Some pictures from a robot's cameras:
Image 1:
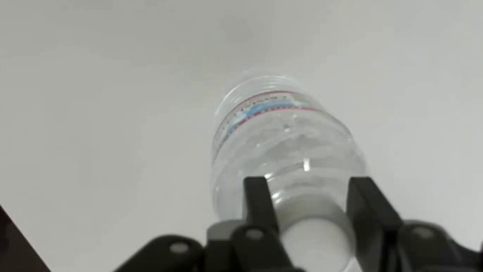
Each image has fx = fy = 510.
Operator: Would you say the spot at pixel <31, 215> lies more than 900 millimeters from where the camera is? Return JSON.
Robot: {"estimate": false}
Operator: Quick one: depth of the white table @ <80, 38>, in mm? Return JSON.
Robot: {"estimate_mm": 373}
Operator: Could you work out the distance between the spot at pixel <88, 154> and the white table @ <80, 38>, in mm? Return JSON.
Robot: {"estimate_mm": 93}
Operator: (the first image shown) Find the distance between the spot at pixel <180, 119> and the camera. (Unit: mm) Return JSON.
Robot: {"estimate_mm": 398}
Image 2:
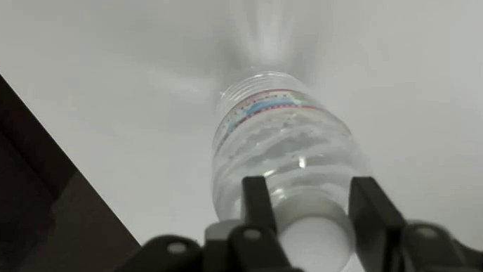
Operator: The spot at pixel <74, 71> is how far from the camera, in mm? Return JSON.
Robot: {"estimate_mm": 339}
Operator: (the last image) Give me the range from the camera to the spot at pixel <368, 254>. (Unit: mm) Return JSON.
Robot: {"estimate_mm": 151}
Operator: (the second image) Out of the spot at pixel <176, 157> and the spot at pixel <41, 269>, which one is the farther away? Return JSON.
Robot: {"estimate": "spot at pixel <41, 269>"}
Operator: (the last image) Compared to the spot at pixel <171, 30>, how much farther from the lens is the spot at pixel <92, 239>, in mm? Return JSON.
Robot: {"estimate_mm": 981}
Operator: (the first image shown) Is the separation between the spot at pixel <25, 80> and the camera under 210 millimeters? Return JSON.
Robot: {"estimate": false}
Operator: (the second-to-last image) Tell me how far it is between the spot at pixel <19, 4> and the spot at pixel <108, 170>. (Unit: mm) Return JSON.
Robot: {"estimate_mm": 140}
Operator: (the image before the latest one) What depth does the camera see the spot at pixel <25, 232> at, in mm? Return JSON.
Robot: {"estimate_mm": 429}
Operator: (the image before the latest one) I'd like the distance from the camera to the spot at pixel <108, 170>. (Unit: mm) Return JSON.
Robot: {"estimate_mm": 412}
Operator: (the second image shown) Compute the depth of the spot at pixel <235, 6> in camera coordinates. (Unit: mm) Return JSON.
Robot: {"estimate_mm": 325}
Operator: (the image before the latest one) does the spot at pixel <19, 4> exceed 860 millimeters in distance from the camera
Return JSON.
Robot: {"estimate": false}
